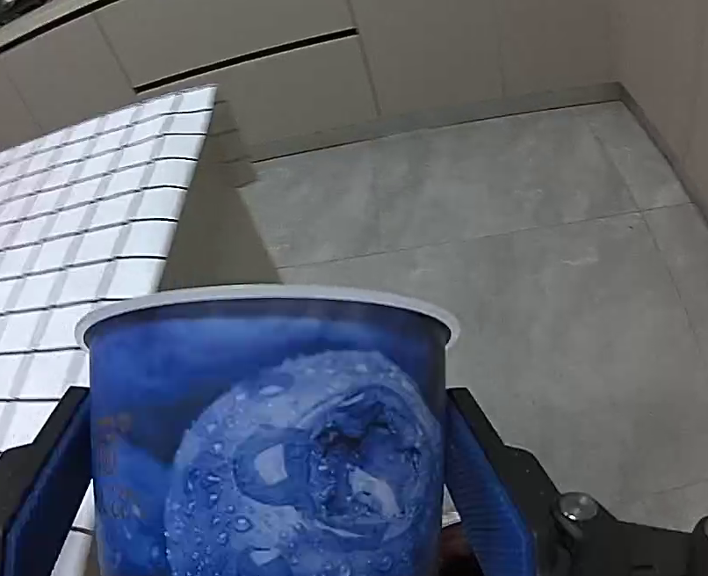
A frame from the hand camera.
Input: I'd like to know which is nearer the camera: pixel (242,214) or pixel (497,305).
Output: Pixel (242,214)
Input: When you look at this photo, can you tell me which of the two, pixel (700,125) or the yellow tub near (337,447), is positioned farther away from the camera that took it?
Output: No yellow tub visible
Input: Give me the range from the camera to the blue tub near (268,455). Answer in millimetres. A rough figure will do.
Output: 74 mm
